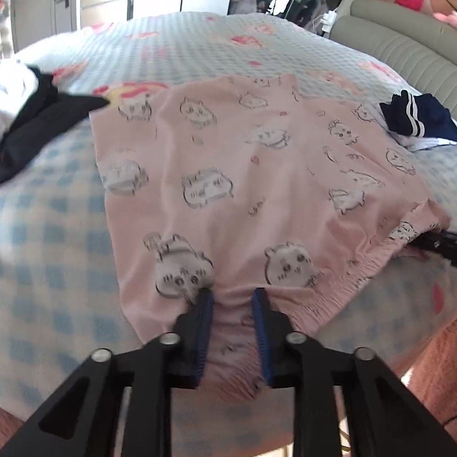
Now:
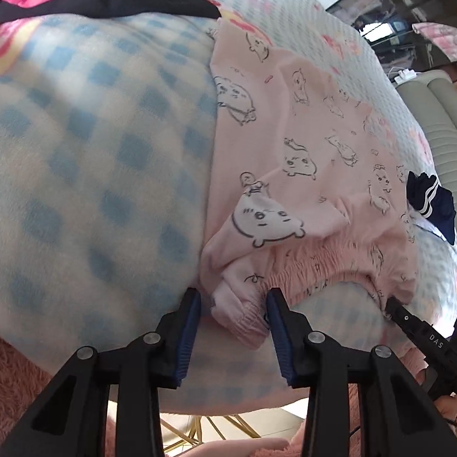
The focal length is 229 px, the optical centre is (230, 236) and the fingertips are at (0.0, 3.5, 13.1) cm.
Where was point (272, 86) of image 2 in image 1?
[160, 137]
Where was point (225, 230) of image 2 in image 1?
[151, 294]
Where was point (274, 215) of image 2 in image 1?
[192, 260]
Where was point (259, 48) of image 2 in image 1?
[137, 111]
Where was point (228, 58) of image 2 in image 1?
[111, 143]
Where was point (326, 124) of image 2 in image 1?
[245, 125]
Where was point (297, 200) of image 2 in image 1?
[220, 225]
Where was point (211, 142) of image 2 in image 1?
[111, 231]
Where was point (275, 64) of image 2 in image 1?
[155, 114]
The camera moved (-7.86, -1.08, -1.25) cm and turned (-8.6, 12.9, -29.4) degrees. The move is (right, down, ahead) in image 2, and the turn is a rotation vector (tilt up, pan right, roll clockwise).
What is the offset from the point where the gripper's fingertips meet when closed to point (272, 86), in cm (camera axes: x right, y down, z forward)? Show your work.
In image 1: (160, 137)
Lens distortion: too large to triangulate
Depth ≈ 16.6 cm
Right of the camera ≈ 3.6 cm
Down from the camera ≈ -13.0 cm
From the fingertips = (right, down, depth) − fingertips = (3.6, -13.0, 16.6) − (0.0, 3.5, 13.1) = (3.6, -16.5, 3.5) cm
Would the fingertips close on that exact spot? no
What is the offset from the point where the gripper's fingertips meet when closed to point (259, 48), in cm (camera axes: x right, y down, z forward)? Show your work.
In image 1: (137, 111)
Lens distortion: too large to triangulate
Depth ≈ 16.5 cm
Right of the camera ≈ 2.8 cm
Down from the camera ≈ -18.3 cm
From the fingertips = (right, down, depth) − fingertips = (2.8, -18.3, 16.5) − (0.0, 3.5, 13.1) = (2.8, -21.8, 3.4) cm
Would the fingertips close on that exact spot? no
